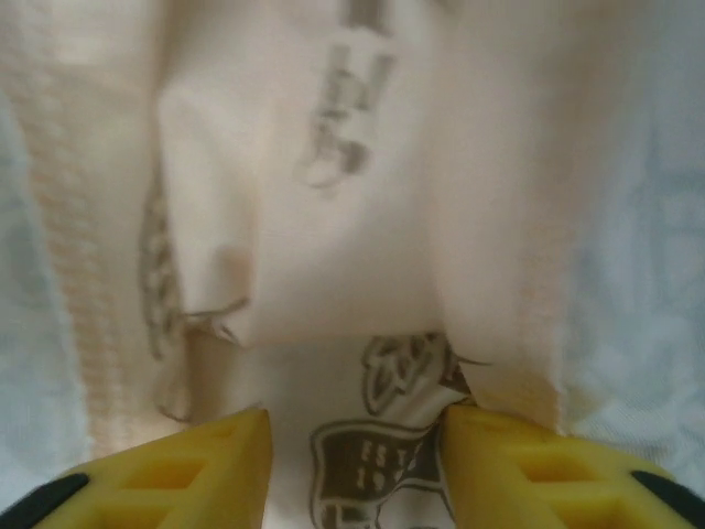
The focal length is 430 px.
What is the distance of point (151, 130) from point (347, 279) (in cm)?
4.8

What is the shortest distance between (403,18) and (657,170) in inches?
2.04

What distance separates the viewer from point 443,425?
0.088m

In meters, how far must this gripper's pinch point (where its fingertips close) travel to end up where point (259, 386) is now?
0.024

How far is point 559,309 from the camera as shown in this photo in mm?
71

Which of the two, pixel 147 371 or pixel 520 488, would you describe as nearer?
pixel 520 488

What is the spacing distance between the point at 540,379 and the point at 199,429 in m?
0.062

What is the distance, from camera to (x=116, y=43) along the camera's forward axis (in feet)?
0.246

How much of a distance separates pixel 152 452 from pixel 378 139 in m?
0.064

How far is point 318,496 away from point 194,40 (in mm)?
96

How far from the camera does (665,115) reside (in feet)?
0.241

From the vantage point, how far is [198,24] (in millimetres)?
79

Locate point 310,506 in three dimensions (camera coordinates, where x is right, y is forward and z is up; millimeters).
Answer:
(-10, 94, -53)

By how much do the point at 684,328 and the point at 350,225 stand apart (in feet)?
0.224

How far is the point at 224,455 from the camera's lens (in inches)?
2.73

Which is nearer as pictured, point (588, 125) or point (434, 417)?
point (588, 125)

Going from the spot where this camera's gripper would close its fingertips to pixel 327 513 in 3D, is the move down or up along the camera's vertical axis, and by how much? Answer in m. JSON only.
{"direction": "down", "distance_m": 0.019}

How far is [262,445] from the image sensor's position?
0.267 feet

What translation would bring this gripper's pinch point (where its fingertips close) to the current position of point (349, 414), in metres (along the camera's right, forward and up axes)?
(-0.002, -0.006, 0.005)

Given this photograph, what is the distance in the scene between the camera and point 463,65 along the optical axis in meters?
0.067

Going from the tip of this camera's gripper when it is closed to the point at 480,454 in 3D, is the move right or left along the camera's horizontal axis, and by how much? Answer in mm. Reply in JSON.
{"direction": "right", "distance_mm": 19}

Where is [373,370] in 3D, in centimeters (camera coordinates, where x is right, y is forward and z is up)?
(0.4, 8.4, -2.1)

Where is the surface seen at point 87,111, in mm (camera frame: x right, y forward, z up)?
(-49, 78, 28)

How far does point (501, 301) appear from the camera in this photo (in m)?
0.073
